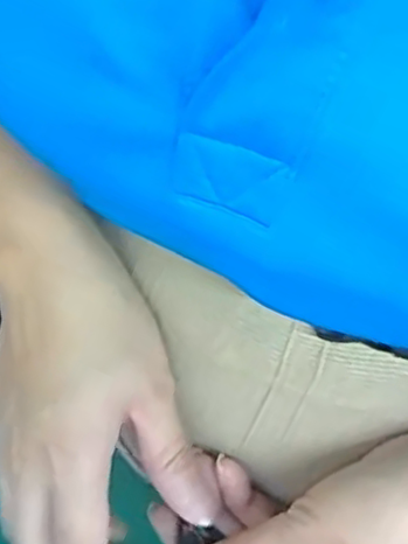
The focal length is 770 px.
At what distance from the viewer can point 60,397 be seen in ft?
0.895

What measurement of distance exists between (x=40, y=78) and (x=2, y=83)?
1.6cm

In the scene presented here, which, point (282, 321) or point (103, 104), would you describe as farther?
point (282, 321)

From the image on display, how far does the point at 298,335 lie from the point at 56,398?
0.292ft

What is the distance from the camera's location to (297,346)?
0.904ft

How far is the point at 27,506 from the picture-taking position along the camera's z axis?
10.98 inches

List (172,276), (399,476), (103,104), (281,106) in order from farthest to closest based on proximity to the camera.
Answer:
(172,276) → (399,476) → (103,104) → (281,106)

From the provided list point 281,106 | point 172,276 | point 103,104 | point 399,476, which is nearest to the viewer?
point 281,106

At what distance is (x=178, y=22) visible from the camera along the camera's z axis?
165 mm

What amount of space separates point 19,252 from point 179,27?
0.463ft

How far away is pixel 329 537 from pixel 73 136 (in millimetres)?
162

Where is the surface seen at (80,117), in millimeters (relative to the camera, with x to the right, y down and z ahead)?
(-30, -37, 192)

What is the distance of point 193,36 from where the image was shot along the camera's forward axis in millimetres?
165

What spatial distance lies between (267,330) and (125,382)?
5.5cm

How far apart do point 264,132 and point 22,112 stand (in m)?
0.073

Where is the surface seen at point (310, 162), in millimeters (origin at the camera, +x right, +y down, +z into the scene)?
(23, -23, 169)

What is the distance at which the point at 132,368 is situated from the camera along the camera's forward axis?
0.921 ft

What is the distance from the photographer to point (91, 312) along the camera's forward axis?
0.911ft

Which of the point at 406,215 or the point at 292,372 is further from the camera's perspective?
the point at 292,372

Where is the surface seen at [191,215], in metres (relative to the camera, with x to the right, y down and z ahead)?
(-0.003, -0.014, 0.189)

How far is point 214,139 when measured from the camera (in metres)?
0.171

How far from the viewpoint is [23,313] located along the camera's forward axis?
11.32 inches

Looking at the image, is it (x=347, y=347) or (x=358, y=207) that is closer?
(x=358, y=207)
